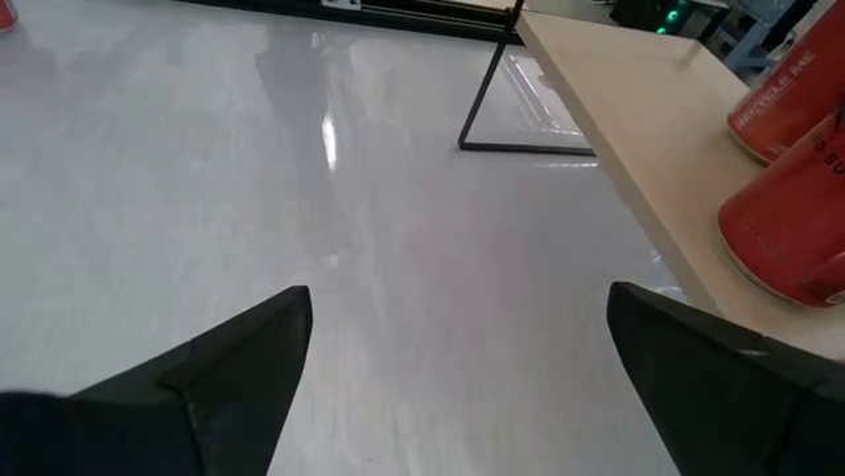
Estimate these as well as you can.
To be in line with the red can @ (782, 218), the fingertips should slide 0.151m right.
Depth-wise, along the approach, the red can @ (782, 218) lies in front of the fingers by 0.085m.
